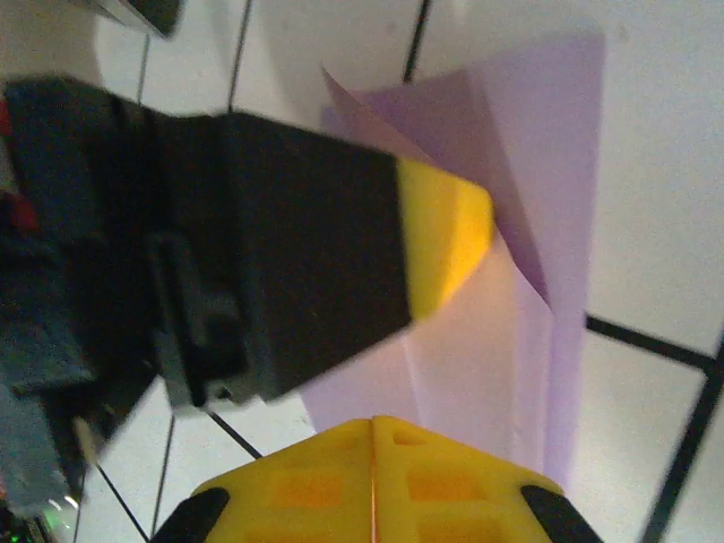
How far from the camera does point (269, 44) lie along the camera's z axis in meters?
0.188

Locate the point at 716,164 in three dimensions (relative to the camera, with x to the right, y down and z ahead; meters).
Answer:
(0.074, -0.023, 0.093)

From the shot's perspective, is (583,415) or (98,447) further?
(583,415)

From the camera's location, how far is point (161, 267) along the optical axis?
8.7 cm

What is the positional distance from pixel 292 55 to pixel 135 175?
123mm

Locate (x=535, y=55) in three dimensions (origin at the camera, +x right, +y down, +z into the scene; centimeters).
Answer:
(4.6, -5.8, 11.7)

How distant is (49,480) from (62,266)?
0.034 m

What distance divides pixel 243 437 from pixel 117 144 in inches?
6.04

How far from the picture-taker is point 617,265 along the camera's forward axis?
10.4 cm

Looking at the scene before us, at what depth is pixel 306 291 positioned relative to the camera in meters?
0.088

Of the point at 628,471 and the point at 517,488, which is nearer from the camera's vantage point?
the point at 517,488

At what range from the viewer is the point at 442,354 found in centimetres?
13.3

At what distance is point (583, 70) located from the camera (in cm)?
10.9

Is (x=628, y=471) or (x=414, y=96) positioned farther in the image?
(x=414, y=96)

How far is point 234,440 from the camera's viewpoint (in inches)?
7.87

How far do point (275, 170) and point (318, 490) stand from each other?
0.055 m

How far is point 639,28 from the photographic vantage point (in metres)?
0.102
